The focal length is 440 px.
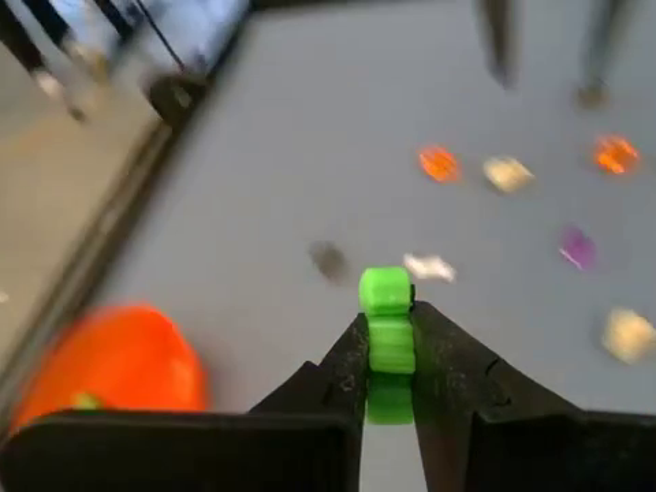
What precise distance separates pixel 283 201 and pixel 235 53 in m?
0.255

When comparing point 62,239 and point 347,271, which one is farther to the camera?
point 62,239

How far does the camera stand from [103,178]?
6.306 ft

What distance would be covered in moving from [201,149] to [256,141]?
2.45 inches

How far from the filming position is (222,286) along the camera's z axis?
0.342 metres

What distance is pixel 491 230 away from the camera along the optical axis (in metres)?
0.295

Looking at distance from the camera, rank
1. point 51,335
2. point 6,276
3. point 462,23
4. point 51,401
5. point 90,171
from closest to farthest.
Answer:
point 51,401, point 51,335, point 462,23, point 6,276, point 90,171

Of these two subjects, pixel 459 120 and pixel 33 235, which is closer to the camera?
pixel 459 120

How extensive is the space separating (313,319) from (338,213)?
3.48 inches

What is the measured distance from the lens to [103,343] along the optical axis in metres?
0.311

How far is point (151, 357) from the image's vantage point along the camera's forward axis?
320mm

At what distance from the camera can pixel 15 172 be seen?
2195 mm

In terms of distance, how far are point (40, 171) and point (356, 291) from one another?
233.8cm

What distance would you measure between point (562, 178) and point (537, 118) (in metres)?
0.061

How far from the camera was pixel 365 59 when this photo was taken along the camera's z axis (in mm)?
439

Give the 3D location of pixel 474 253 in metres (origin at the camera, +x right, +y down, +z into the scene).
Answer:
(0.096, 0.005, 0.290)

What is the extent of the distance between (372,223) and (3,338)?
1761 mm

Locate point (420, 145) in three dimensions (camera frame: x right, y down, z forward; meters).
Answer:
(0.074, -0.081, 0.357)

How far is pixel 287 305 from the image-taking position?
0.314 metres

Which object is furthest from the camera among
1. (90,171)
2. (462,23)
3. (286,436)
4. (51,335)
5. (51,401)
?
(90,171)

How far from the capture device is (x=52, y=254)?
174.5 centimetres

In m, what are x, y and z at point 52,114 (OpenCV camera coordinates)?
(-1.500, -0.719, 2.400)

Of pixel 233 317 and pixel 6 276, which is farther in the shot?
pixel 6 276
